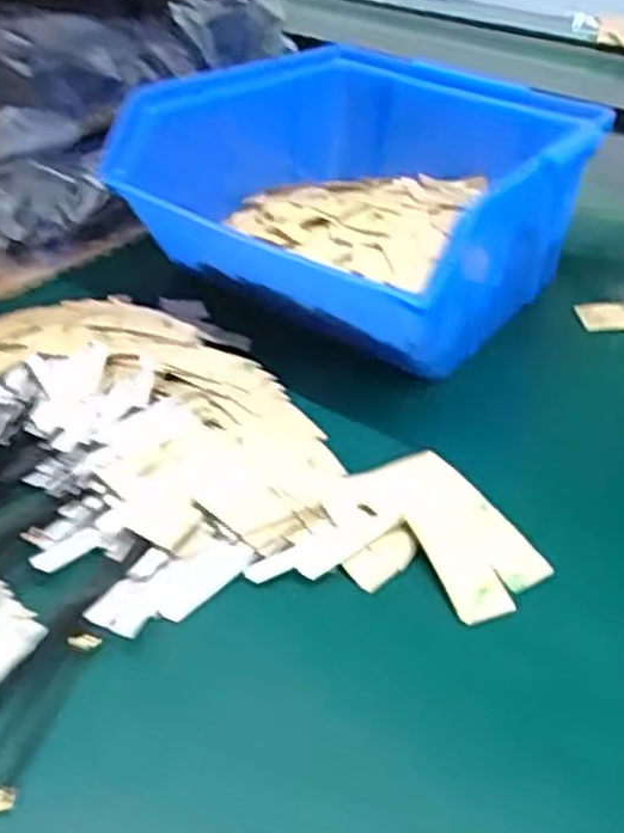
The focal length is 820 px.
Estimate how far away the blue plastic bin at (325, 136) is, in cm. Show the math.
Edges: (123, 103), (557, 269)
Real span ≈ 16.7 cm
Span in the image = √((557 - 123)² + (269 - 103)²) = 465 px
Distance = focal length × real span / span in the image = 820 × 16.7 / 465 = 29.4 cm
